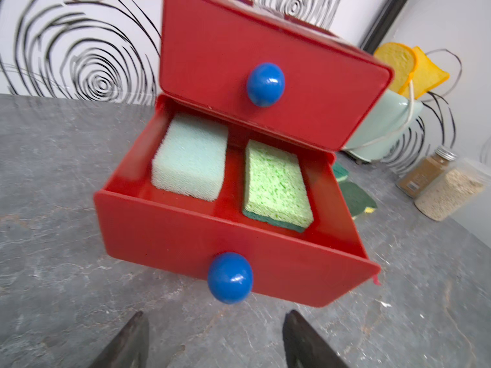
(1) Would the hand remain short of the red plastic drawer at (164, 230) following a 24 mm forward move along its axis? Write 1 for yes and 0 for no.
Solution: 1
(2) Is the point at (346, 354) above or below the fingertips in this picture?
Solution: Below
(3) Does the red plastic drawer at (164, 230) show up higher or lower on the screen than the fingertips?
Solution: Higher
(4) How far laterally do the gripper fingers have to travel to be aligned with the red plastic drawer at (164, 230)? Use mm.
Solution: 33 mm to the left
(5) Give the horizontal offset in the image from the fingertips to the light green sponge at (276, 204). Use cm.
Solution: 6.3 cm to the right
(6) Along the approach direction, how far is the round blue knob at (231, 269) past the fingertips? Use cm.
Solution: Approx. 3.9 cm
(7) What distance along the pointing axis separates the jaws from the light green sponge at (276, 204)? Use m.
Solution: Approx. 0.132 m
